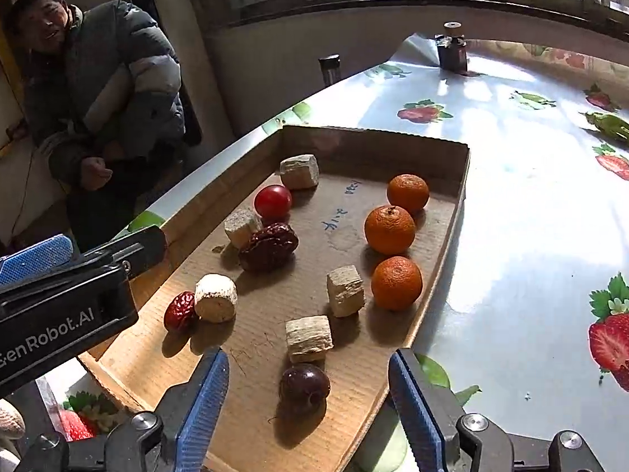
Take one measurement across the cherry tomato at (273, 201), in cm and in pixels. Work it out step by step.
Actual size ≈ 3.2 cm
Edges: (253, 203), (292, 200)
Size in the image = √((292 - 253)² + (203 - 200)²) = 39 px
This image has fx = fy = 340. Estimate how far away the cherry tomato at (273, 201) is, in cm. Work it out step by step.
Distance from the camera = focal length · actual size / size in the image = 340 · 3.2 / 39 = 27.9 cm
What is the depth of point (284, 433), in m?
0.164
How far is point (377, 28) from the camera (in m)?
1.149
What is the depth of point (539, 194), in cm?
25.3
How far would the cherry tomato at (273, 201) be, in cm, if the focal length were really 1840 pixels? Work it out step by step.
Distance from the camera = focal length · actual size / size in the image = 1840 · 3.2 / 39 = 151.0 cm
